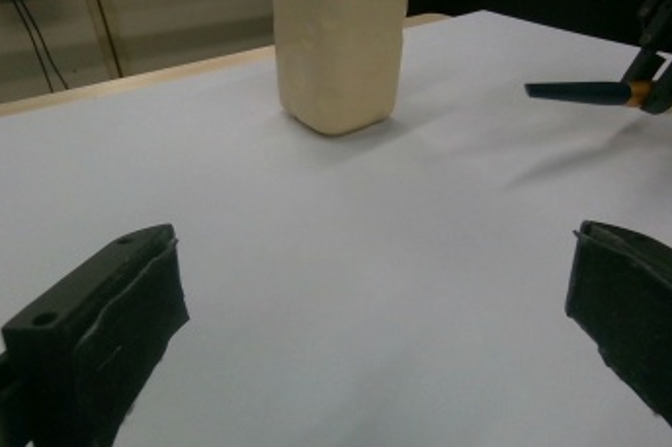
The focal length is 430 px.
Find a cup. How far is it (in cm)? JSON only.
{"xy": [338, 53], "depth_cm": 29.3}
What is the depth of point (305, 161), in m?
0.314
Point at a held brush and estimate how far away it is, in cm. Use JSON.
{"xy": [583, 92], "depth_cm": 29.4}
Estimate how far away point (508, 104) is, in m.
0.398
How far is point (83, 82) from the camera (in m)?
1.308
